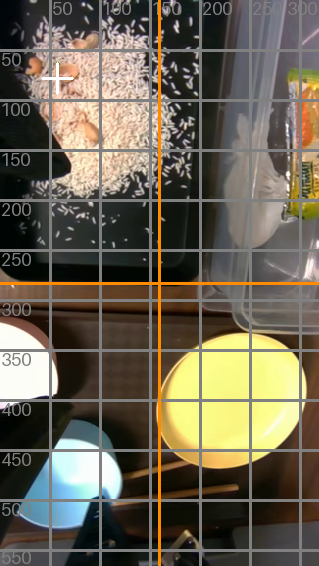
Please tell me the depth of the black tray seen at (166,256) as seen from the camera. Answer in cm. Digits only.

30.8

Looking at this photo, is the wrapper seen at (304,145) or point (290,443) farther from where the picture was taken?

point (290,443)

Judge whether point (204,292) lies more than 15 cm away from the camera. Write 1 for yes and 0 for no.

1

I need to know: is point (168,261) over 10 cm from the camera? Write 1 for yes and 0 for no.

1

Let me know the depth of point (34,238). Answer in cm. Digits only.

28.5

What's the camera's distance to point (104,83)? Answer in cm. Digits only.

25.9

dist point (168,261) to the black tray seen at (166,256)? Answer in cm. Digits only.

0.5

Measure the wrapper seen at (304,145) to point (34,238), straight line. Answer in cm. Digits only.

28.0

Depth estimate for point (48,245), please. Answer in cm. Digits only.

28.8

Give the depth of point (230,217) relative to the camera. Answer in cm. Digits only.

25.8

